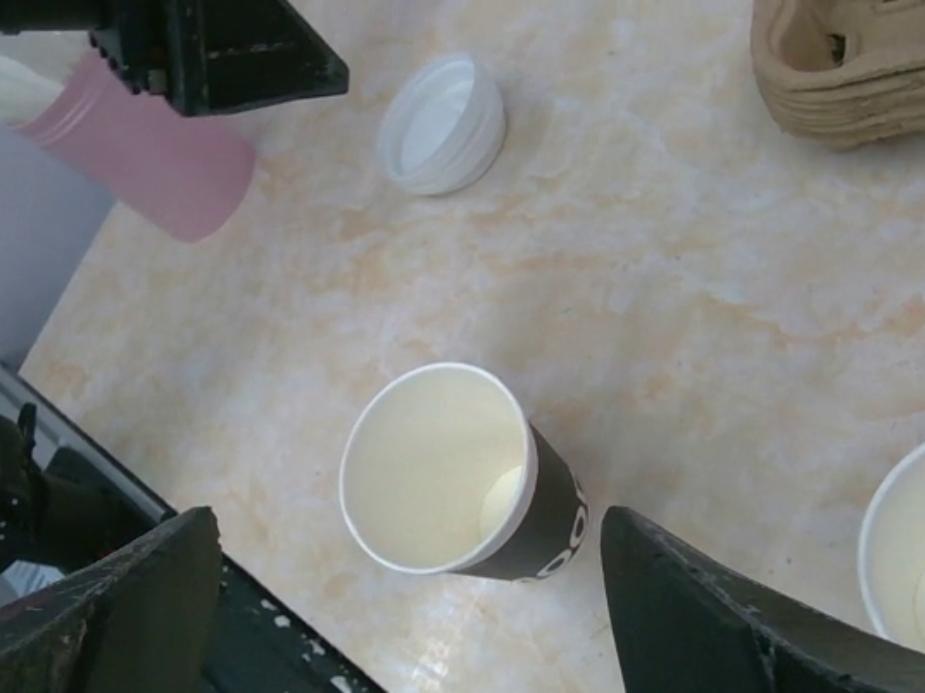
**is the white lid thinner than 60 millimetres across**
No

